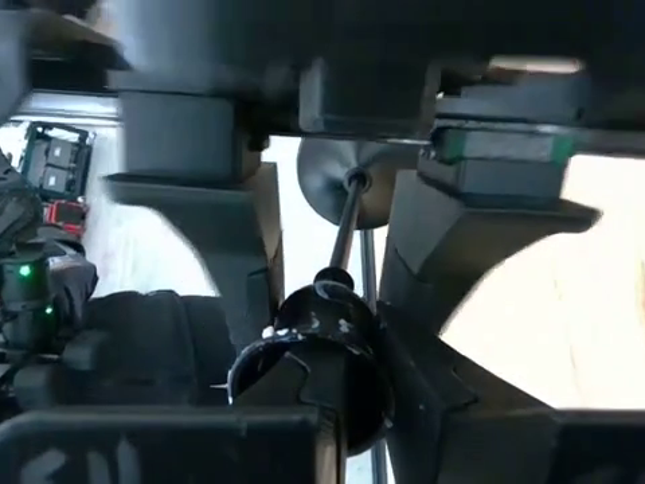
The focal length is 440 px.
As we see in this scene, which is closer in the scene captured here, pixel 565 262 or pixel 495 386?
pixel 495 386

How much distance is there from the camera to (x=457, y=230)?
9.4cm

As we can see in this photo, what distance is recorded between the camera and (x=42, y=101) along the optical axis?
0.234 ft

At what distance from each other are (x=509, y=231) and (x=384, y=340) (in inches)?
1.41

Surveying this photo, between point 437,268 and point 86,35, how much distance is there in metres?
0.08

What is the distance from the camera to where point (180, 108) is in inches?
3.01

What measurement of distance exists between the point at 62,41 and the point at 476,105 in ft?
0.24

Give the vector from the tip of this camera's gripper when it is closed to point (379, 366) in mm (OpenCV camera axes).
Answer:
(2, 4, -26)

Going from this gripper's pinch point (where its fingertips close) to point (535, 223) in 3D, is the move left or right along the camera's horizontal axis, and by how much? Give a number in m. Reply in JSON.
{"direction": "right", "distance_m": 0.035}

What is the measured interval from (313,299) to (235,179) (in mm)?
30

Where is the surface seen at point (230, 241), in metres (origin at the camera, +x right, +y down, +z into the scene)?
(-0.020, 0.000, 0.094)

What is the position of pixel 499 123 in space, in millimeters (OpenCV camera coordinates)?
(36, -24, 88)

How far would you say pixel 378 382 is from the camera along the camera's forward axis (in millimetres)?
81

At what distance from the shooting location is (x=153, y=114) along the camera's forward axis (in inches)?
3.03

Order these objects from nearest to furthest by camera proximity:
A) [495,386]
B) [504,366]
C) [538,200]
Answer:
[495,386] < [538,200] < [504,366]

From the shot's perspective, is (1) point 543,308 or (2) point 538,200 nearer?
(2) point 538,200

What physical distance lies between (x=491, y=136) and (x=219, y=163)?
55 mm

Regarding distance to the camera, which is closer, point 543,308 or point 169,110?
point 169,110

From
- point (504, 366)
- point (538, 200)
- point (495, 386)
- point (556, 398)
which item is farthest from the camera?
point (504, 366)

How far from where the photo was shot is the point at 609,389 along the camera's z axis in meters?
0.29

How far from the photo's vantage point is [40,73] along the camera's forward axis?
6.9 centimetres

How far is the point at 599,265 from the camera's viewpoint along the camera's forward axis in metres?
0.31

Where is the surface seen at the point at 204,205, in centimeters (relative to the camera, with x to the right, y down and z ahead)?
(-2.3, -0.7, 8.4)

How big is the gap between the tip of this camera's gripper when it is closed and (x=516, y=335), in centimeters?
29.2

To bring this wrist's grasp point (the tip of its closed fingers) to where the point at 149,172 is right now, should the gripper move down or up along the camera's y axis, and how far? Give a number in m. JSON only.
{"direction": "up", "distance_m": 0.033}

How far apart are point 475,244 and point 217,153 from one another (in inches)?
2.29

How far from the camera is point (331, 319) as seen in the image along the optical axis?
0.280ft
